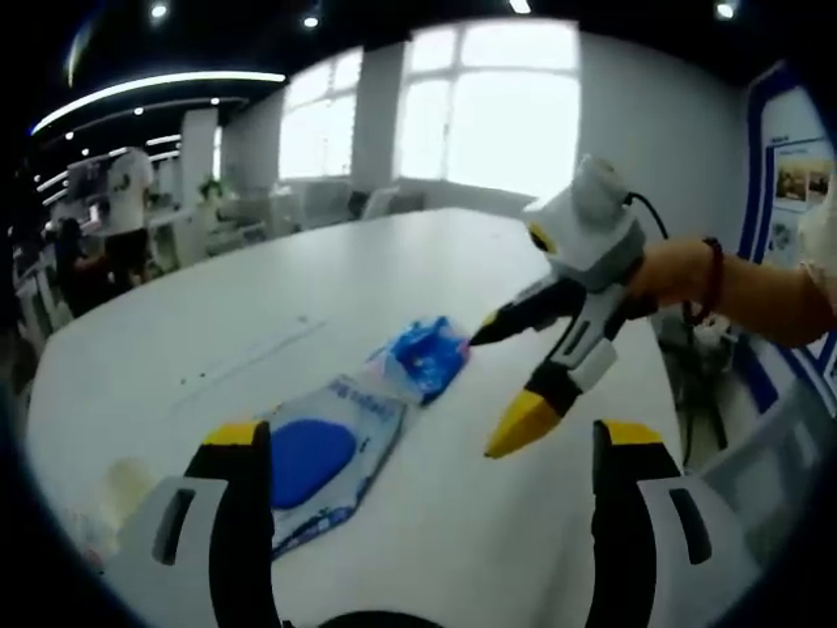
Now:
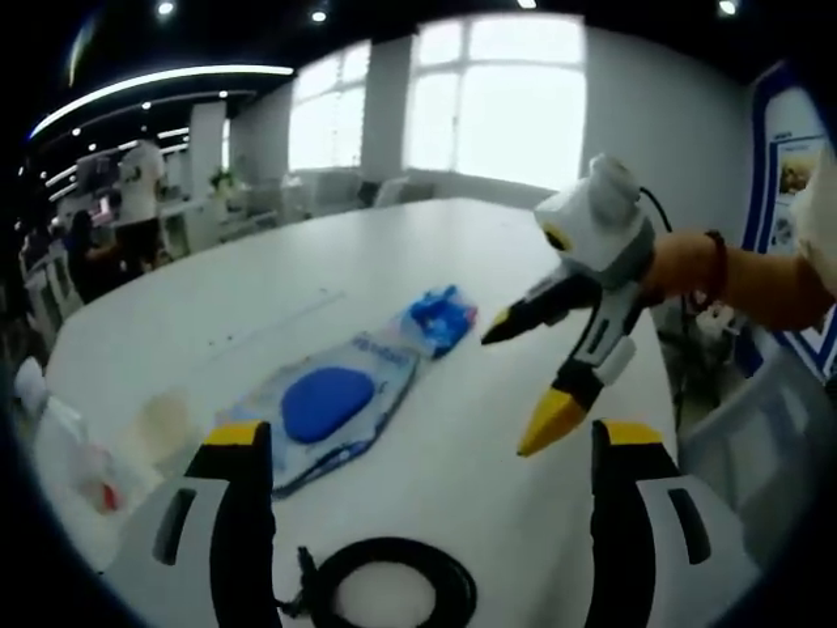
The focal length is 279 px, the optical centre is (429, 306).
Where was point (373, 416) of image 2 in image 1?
[354, 481]
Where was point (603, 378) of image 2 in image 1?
moved
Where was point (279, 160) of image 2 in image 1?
[269, 168]
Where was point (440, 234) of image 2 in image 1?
[430, 250]
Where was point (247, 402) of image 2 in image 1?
hidden
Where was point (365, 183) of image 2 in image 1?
[355, 193]
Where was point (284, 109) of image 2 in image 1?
[275, 116]
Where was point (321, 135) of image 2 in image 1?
[311, 143]
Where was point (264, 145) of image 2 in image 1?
[255, 154]
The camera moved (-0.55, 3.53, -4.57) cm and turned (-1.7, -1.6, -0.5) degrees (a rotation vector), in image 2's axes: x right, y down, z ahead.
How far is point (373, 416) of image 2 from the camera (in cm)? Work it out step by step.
Match in image 1: (354, 481)
Lens distortion: too large to triangulate
Depth by eye: about 25.1 cm
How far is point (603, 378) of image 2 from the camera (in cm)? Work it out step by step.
Match in image 1: it moved, so can't triangulate
Depth by eye: about 14.4 cm
